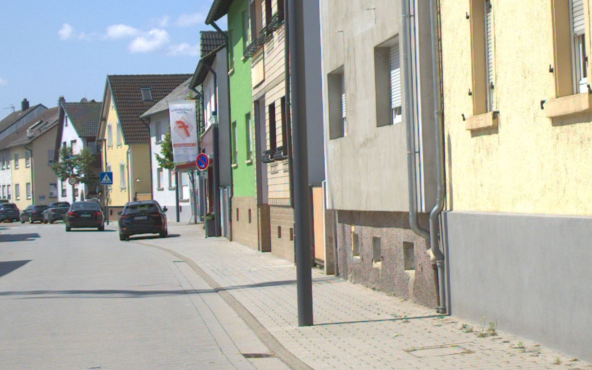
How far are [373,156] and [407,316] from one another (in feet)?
16.3

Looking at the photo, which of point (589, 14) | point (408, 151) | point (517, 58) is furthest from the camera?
point (408, 151)

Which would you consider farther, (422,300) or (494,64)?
(422,300)

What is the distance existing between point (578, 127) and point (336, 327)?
548 cm

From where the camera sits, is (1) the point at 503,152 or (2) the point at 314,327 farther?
(2) the point at 314,327

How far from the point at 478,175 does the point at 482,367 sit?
14.6 feet

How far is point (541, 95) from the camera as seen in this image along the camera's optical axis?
14.9m

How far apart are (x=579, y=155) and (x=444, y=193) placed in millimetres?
5218

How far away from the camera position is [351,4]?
84.1ft

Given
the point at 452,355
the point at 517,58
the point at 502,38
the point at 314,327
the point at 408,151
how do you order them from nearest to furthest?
the point at 452,355, the point at 517,58, the point at 502,38, the point at 314,327, the point at 408,151

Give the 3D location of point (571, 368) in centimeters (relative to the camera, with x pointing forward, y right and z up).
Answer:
(1309, 219, -145)

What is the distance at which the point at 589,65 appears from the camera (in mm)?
13808

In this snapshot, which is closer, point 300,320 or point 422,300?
point 300,320

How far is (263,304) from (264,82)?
73.9 feet

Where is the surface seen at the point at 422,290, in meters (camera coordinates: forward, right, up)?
(20.83, 1.61, -1.32)

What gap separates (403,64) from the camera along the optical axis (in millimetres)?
22176

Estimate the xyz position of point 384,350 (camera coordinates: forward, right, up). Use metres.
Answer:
(15.69, 0.84, -1.57)

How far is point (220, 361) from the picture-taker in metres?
15.6

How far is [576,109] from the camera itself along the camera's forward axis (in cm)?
1334

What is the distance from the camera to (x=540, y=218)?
1504 cm

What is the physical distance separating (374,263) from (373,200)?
1.47 meters

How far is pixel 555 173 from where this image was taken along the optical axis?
568 inches

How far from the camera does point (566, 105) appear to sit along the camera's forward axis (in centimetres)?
1381
